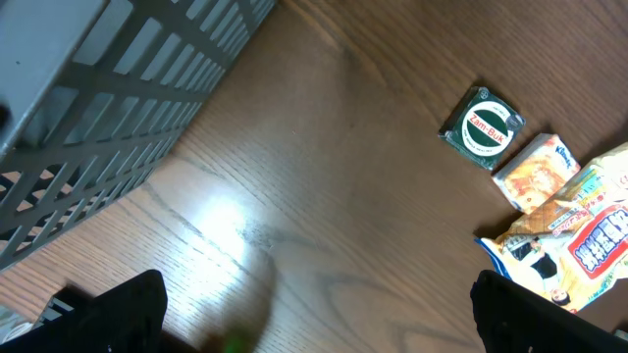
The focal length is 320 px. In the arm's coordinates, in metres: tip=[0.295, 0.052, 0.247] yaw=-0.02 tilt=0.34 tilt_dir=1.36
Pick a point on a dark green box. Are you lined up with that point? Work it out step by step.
Dark green box: at (483, 126)
Spot straight below the gripper: (299, 179)
Offset right in the picture ≈ 0.188 m
Offset up in the picture ≈ 0.060 m
Picture right, in the arm's axes = (cos(yaw), sin(yaw)) = (cos(-0.02), sin(-0.02)) = (1.000, -0.020)
Picture up, in the arm's axes = (-sin(yaw), cos(yaw)) = (0.020, 1.000)
Move = offset right * picture right + offset up * picture up = 0.188 * (1.000, -0.020) + 0.060 * (0.020, 1.000) = (0.189, 0.056) m
Goal = tip + move = (0.295, 0.052) + (0.189, 0.056) = (0.484, 0.108) m
Length of the move = sqrt(0.189^2 + 0.056^2) = 0.197 m
Lined up (within 0.02 m)? 0.197 >= 0.02, so no
